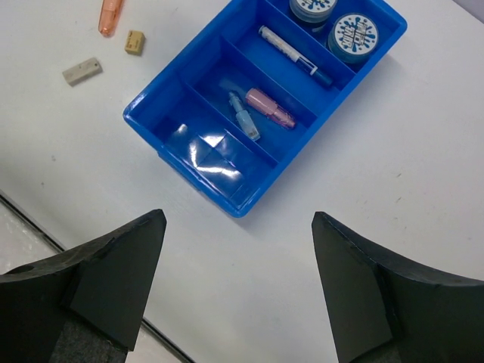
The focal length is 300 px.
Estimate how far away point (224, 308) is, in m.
0.42
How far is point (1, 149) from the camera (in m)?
0.44
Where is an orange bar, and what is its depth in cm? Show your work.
Location: (110, 15)
Edges: (100, 15), (118, 19)
Span in the image = √((118 - 100)² + (19 - 15)²) = 18 px
Actual span ≈ 2.7 cm
Depth = focal length · actual span / span in the image = 300 · 2.7 / 18 = 45.0 cm
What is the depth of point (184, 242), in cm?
43.1
